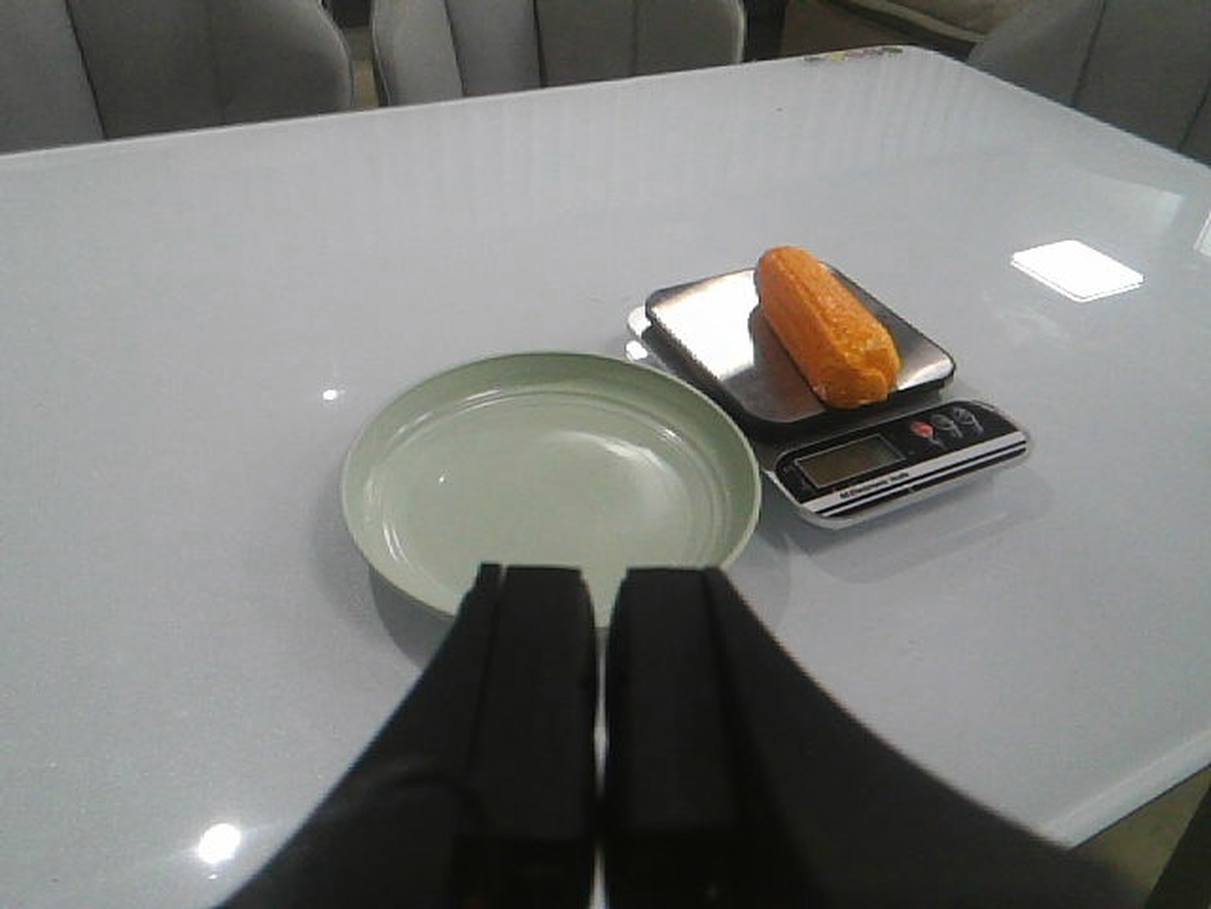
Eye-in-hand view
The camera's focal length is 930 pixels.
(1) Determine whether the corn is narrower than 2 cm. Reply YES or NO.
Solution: NO.
